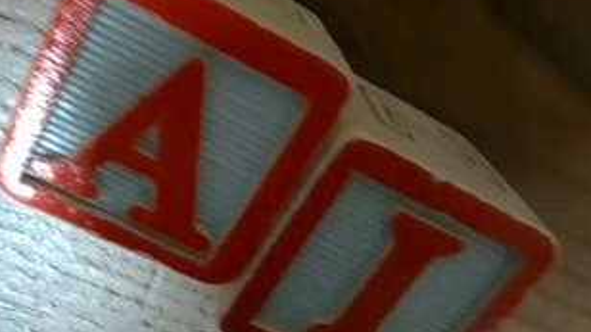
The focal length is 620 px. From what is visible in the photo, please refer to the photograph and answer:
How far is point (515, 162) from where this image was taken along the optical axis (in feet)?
0.333

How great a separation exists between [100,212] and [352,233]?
2.8 cm

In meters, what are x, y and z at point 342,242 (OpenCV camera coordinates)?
(0.005, 0.008, 0.070)

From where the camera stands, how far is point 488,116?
3.85 inches

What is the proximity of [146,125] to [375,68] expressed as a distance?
0.042 m

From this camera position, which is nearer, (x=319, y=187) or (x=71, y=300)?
(x=319, y=187)

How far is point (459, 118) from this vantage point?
97 millimetres

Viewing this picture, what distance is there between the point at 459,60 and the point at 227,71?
0.045 meters

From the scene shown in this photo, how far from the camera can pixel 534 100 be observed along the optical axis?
0.097 meters

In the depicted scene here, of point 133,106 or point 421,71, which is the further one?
point 421,71

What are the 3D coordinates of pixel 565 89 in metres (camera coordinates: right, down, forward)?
(0.040, -0.011, 0.097)

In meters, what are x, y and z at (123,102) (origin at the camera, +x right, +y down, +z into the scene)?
(-0.017, -0.006, 0.061)

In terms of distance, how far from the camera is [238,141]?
0.210 feet

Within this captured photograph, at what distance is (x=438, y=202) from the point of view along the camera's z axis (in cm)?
7.0

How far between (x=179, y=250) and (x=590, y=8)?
0.067 metres

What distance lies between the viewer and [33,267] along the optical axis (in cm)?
10.2

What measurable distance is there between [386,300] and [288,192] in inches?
0.72

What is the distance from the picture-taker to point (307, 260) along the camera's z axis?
0.232 ft

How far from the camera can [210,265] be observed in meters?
0.069

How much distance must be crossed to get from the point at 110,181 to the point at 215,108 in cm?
1.4

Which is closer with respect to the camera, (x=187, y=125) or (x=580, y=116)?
(x=187, y=125)
